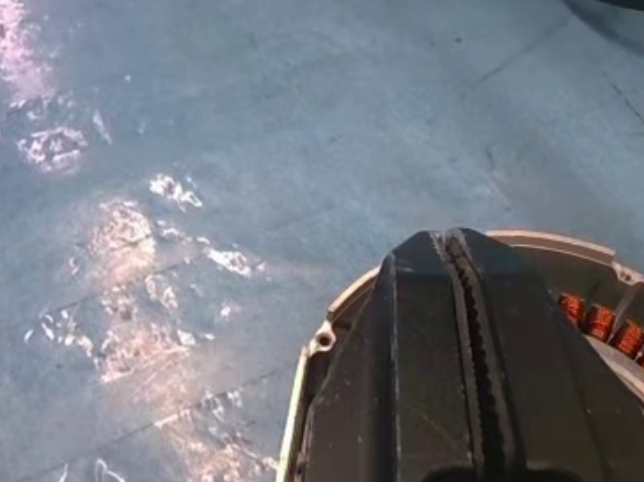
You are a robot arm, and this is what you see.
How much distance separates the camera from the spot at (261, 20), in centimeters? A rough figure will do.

23

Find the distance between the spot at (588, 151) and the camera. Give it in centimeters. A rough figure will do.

20

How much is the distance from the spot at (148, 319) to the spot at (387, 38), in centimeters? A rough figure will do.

12

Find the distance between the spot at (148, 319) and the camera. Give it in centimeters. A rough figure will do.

16

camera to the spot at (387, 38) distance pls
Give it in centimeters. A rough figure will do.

23

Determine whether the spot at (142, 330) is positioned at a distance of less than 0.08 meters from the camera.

No

